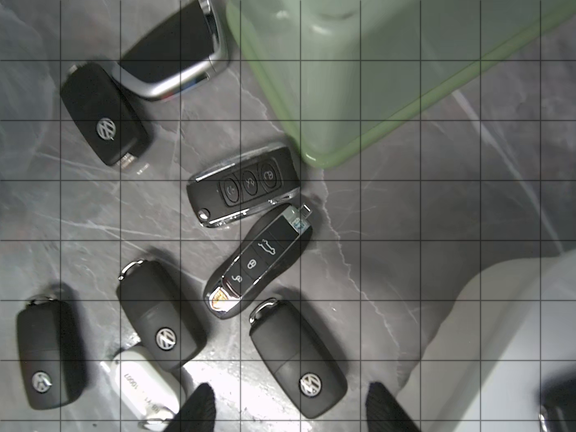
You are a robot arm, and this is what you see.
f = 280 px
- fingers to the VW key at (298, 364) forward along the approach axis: 5.3 cm
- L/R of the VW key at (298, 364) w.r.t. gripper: Right
